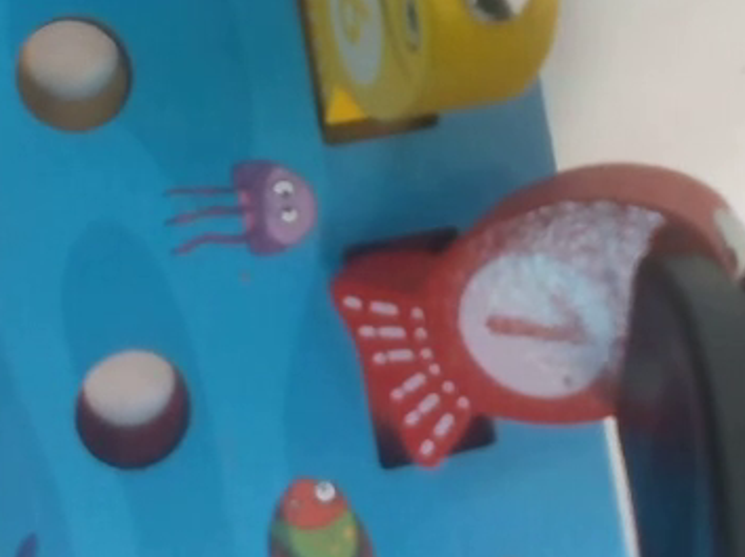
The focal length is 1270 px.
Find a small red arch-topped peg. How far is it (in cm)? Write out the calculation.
Pixel: (499, 324)
Opposite edges: (509, 199), (597, 419)
Apparent size = √((597 - 509)² + (419 - 199)²) = 237 px
Real size ≈ 2.2 cm
Distance from the camera = focal length · real size / apparent size = 1270 · 2.2 / 237 = 11.8 cm
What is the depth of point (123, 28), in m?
0.134
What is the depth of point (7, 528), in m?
0.132
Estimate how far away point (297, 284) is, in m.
0.138
